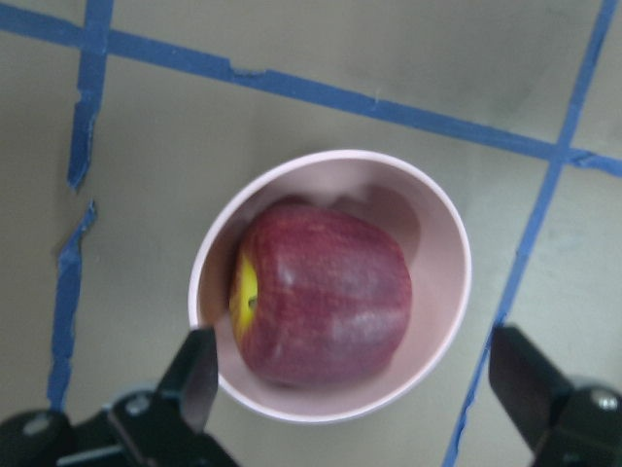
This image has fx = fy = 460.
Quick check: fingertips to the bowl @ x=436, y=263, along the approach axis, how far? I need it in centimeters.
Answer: Around 6.5 centimeters.
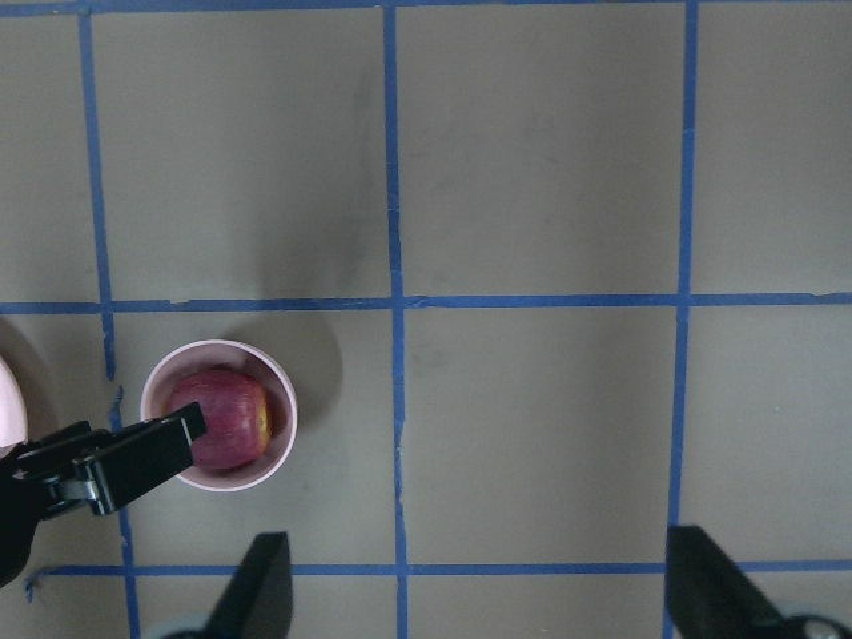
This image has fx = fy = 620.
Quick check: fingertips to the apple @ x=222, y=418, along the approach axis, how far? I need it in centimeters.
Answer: Around 30.0 centimeters.
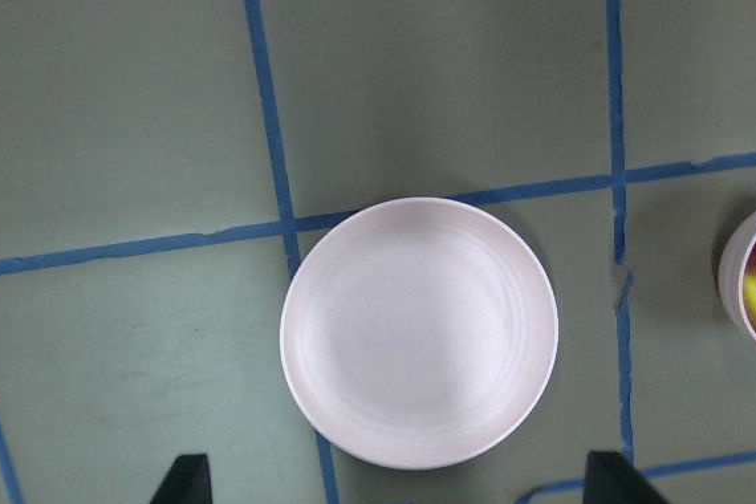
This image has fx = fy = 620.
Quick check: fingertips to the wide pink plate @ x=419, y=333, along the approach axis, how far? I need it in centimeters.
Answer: Around 29.6 centimeters.
